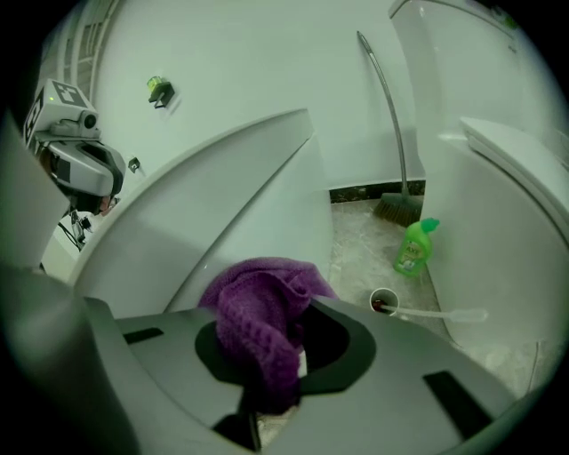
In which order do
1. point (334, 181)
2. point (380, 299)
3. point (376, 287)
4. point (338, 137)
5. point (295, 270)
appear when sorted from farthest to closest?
1. point (334, 181)
2. point (338, 137)
3. point (376, 287)
4. point (380, 299)
5. point (295, 270)

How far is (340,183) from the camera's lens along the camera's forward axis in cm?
68.3

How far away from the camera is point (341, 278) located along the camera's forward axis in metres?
0.450

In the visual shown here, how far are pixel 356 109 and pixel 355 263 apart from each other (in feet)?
2.102

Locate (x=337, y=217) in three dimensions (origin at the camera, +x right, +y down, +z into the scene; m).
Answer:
(0.269, -0.053, 0.688)

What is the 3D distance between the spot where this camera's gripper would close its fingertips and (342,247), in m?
0.502

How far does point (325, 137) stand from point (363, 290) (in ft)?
2.166

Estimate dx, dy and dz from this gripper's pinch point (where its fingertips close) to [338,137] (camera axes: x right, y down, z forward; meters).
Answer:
(0.246, -0.472, 0.427)

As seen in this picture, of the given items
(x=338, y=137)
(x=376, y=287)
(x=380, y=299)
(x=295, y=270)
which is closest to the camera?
(x=295, y=270)

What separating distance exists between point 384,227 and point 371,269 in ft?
0.753

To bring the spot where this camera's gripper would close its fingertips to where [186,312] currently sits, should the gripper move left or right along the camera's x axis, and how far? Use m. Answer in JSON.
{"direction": "left", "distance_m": 0.051}

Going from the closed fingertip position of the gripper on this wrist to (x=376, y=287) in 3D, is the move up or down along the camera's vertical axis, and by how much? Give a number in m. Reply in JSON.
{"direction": "down", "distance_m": 0.148}

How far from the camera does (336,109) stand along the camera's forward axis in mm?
449

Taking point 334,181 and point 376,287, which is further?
point 334,181

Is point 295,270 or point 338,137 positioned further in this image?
point 338,137

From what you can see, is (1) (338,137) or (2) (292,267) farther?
(1) (338,137)

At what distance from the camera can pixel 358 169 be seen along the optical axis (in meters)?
0.604

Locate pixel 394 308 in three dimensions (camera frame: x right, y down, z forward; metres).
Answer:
(0.279, 0.212, 0.261)

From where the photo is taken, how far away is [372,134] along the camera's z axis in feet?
1.543

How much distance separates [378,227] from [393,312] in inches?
15.03

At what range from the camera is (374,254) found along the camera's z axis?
1.515 ft

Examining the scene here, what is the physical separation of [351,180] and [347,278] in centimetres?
49.9

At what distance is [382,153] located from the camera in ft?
1.672

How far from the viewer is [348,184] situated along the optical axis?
0.672 meters

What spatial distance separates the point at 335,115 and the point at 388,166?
0.354 m

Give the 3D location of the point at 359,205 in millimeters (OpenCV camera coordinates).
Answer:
(402, -119, 683)

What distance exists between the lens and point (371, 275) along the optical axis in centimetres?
41.5
